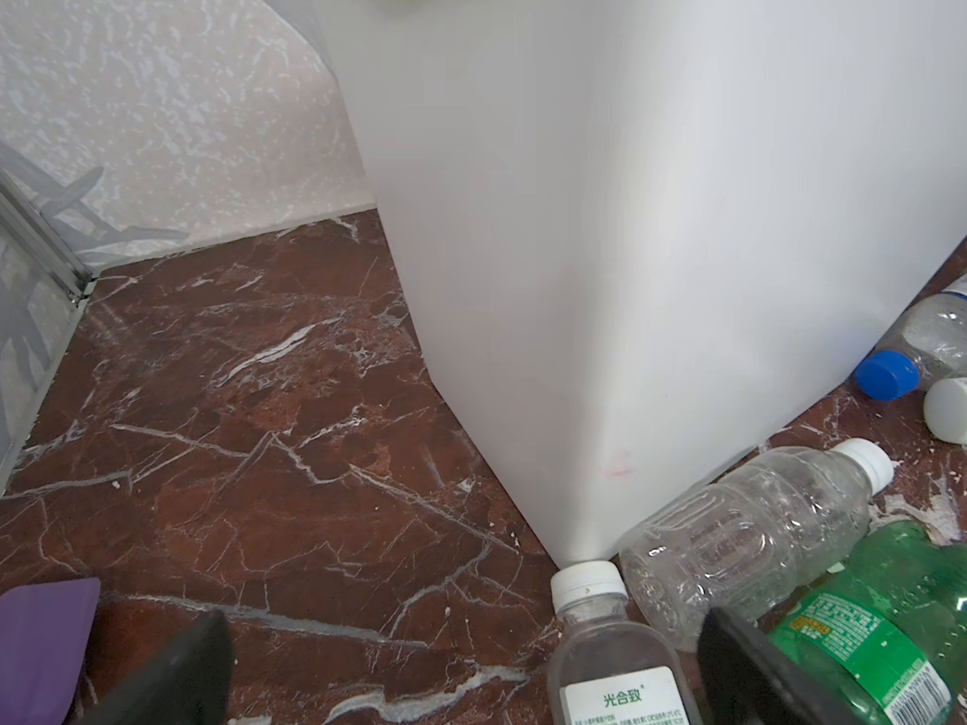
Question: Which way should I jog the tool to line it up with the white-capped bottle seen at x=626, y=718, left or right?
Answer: Right for the white-capped bottle seen at x=626, y=718.

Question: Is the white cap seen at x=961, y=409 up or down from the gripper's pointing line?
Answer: For pointing at the white cap seen at x=961, y=409, the required vertical shift in the gripper frame is down.

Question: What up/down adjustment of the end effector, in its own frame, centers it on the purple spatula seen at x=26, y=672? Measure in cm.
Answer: The up/down move of the end effector in its own frame that lines it up with the purple spatula seen at x=26, y=672 is 20 centimetres down.

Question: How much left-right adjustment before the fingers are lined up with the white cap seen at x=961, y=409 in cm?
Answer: Roughly 31 centimetres to the right for the white cap seen at x=961, y=409.

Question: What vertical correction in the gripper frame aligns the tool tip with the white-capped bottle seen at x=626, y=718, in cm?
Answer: The gripper's vertical error to the white-capped bottle seen at x=626, y=718, expressed in its own frame, is 15 centimetres down.

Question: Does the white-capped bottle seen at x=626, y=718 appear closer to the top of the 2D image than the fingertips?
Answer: Nope.

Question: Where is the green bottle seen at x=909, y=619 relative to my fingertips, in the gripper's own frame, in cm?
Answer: In the end effector's frame, the offset from the fingertips to the green bottle seen at x=909, y=619 is 20 centimetres to the right, 10 centimetres down and 8 centimetres forward.

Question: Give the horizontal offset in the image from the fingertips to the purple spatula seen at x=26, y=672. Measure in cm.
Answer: Best guess: 26 centimetres to the left.

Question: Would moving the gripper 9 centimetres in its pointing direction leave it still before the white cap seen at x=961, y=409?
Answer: Yep.

